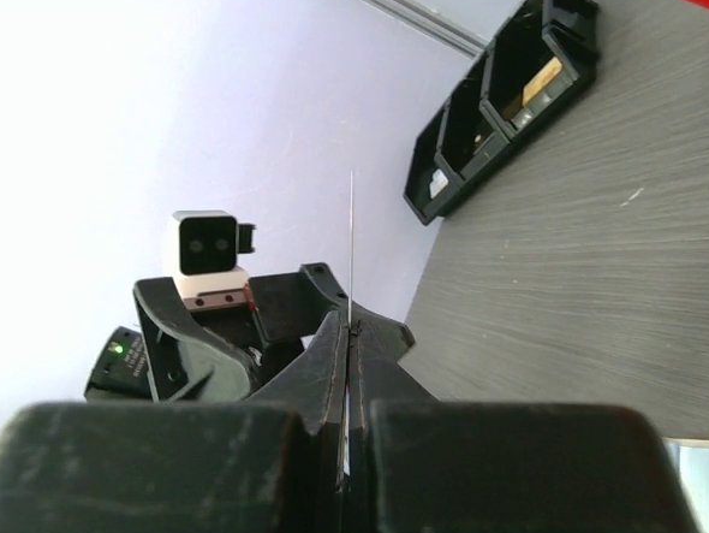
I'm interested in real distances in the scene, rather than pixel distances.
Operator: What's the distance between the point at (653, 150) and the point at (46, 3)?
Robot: 86.1 centimetres
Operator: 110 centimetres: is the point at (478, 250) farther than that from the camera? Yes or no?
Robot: no
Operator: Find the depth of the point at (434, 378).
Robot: 62.2 centimetres
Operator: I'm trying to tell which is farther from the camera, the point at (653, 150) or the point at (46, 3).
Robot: the point at (46, 3)
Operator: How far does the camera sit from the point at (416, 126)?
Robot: 87.4 centimetres
